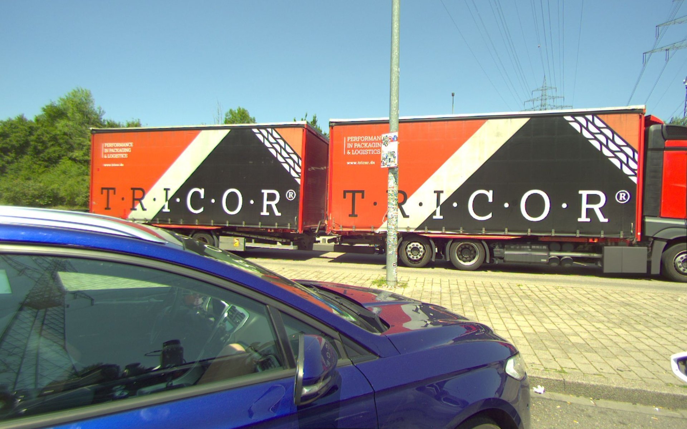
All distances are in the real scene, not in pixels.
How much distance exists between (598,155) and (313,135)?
7325 millimetres

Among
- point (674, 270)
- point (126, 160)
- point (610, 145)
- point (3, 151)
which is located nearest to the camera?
point (610, 145)

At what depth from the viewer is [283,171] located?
34.2ft

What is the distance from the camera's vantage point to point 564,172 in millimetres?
8783

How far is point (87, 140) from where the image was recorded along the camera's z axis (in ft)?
39.4

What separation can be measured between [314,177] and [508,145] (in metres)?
5.23

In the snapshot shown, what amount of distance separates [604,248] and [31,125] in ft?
173

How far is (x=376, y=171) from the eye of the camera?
9.75m

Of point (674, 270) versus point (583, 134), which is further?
point (674, 270)

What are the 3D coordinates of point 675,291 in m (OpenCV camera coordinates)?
(5.80, 1.26, 6.21)

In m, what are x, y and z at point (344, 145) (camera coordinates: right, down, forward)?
(-0.06, -1.94, 9.95)

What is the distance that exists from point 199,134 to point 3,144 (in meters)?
41.1

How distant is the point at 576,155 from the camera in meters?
8.66

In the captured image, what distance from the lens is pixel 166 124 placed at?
11.3 m

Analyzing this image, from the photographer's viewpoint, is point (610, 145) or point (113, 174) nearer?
point (610, 145)

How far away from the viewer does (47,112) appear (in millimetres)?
42733

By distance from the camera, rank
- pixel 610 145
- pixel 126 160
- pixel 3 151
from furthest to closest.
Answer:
pixel 3 151 → pixel 126 160 → pixel 610 145

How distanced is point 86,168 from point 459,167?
12141mm

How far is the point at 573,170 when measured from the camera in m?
8.74

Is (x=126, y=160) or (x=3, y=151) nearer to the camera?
(x=126, y=160)

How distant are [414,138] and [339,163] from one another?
2176mm

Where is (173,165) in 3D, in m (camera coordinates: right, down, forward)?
(-5.50, -1.59, 11.25)

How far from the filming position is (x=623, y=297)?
5804 millimetres
